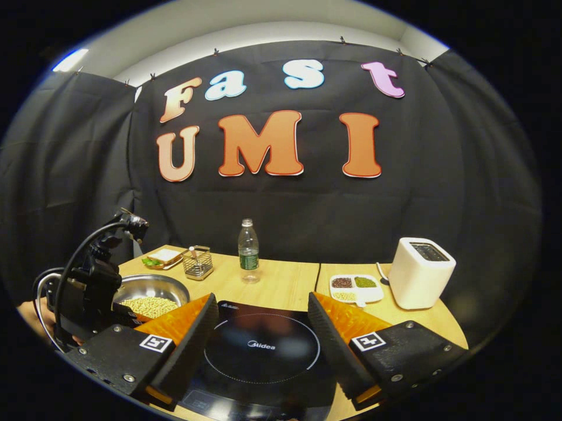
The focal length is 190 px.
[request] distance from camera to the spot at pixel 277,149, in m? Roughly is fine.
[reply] 0.67 m
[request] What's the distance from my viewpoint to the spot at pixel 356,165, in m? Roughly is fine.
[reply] 0.63 m
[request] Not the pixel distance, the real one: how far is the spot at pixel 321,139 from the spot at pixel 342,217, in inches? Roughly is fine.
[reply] 13 in
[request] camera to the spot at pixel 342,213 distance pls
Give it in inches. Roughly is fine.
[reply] 27 in
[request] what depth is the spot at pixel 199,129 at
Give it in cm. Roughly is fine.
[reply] 71 cm
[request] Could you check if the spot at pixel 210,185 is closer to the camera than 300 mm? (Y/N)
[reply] N
